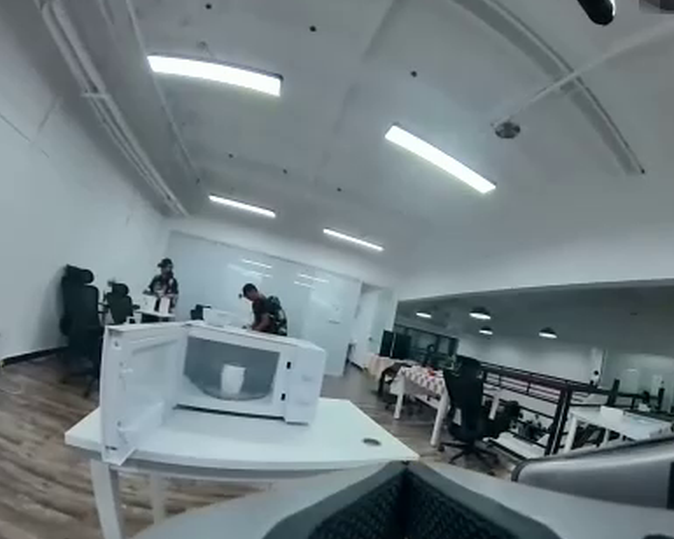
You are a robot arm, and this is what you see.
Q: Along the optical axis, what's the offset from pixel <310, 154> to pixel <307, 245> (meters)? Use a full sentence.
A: The distance from the camera to pixel <307, 245> minus the distance to pixel <310, 154> comes out to 1.77 m.
